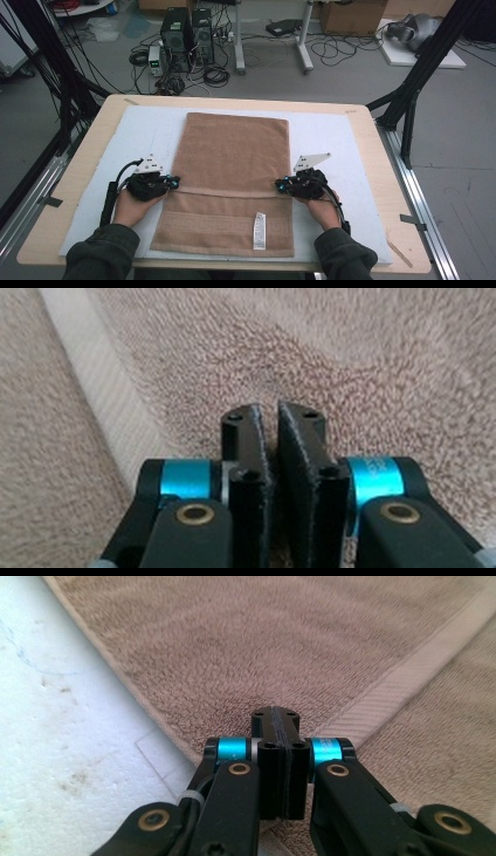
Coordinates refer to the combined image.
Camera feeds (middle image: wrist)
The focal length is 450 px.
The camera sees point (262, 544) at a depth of 82 mm.
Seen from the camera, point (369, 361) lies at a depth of 142 mm.
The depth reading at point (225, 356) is 145 mm.
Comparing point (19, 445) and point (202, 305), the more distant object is point (202, 305).
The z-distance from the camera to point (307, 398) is 136 mm.
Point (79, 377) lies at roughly 143 mm from the camera.
